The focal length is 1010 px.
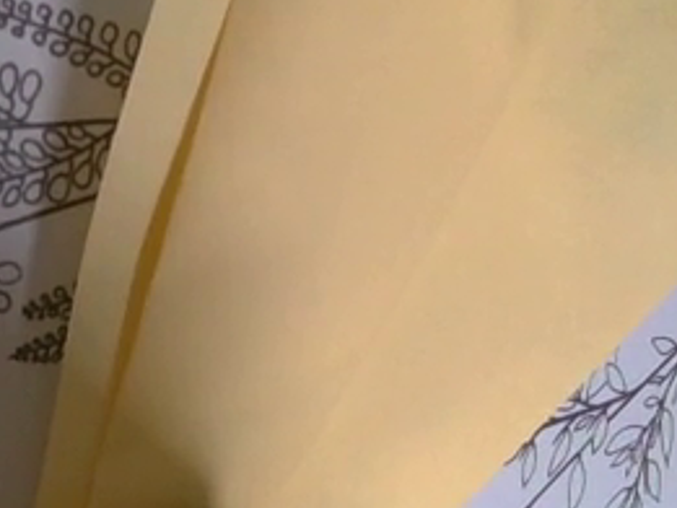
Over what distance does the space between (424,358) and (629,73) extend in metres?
0.042

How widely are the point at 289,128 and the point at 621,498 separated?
0.079m

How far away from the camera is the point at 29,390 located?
0.265ft

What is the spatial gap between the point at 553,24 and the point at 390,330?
0.037 metres

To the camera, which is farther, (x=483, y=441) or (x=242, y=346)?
(x=483, y=441)

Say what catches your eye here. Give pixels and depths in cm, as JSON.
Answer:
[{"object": "paper", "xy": [494, 177], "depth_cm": 11.1}]

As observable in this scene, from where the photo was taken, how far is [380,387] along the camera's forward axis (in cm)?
10.6

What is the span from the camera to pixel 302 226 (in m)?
0.094

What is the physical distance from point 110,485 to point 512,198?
54 mm

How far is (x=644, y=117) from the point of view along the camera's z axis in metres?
0.125

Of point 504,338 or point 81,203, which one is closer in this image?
point 81,203

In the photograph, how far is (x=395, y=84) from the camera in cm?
9.7

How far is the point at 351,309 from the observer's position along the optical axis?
10.1cm

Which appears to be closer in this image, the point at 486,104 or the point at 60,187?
the point at 60,187

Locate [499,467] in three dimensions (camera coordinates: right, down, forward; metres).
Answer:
(0.018, 0.025, 0.123)

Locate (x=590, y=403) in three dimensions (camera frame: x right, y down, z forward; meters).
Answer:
(0.031, 0.018, 0.132)

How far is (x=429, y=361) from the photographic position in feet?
0.363

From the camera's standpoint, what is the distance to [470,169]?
0.108m
